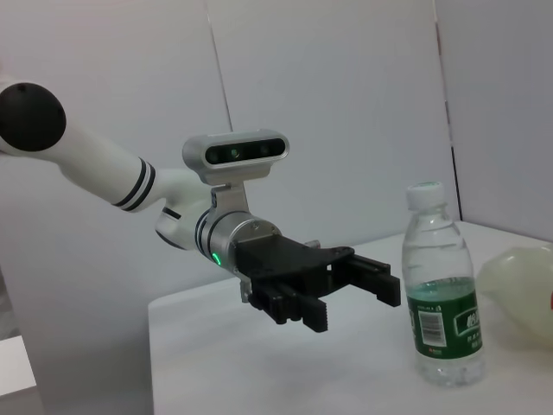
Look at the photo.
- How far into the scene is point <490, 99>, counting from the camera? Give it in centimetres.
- 86 cm
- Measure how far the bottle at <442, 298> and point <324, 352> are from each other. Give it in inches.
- 7 in
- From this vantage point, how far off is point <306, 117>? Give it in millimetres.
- 927 mm
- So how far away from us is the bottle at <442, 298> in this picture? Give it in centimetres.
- 45 cm
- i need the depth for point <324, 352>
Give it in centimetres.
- 58 cm
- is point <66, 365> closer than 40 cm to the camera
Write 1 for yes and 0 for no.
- 0
